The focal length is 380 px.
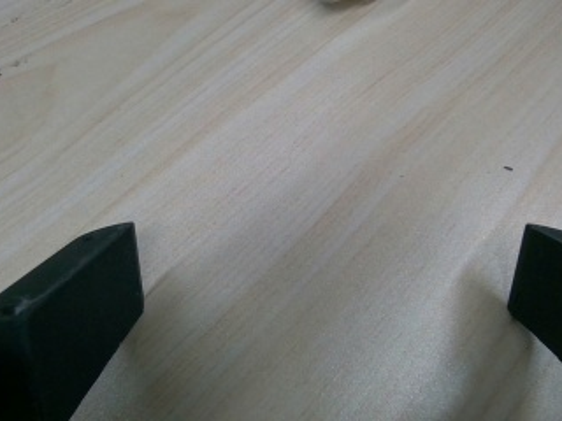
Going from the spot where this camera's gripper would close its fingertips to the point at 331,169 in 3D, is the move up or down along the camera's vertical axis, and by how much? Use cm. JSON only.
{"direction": "up", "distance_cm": 2.0}

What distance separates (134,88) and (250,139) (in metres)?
0.048

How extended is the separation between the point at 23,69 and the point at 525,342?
185 millimetres

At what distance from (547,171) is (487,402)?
0.072 meters

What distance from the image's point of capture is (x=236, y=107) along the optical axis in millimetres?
130

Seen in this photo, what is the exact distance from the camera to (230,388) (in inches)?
3.62

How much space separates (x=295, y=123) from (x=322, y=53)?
1.33 inches

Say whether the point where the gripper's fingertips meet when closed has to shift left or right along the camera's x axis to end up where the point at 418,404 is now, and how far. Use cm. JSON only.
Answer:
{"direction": "right", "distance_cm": 2.0}

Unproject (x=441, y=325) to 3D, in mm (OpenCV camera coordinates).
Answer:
(41, 29, 96)

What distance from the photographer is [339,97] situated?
13.0 cm

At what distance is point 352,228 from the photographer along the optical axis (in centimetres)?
10.9

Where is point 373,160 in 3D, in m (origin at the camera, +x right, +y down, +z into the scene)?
(0.029, -0.016, 0.119)

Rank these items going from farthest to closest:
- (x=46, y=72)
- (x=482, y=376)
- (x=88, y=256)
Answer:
(x=46, y=72) > (x=482, y=376) > (x=88, y=256)

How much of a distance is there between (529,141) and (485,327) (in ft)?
0.209

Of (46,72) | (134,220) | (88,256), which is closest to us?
(88,256)

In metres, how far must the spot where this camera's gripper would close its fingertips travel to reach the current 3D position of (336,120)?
0.040

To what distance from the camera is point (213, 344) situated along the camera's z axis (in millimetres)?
97

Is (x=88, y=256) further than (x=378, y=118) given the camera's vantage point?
No

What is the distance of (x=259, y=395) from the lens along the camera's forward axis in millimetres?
91

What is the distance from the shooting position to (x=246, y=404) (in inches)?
3.56

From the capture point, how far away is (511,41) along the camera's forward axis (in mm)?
139

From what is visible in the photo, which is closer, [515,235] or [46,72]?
[515,235]

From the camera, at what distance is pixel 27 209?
116 millimetres

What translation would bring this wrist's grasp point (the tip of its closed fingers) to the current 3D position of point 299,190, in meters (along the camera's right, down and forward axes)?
(-0.007, -0.014, 0.002)

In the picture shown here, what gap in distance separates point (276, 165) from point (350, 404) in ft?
0.227

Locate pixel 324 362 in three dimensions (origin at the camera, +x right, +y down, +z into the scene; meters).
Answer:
(0.011, 0.037, 0.094)

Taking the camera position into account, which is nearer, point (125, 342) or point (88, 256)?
point (88, 256)
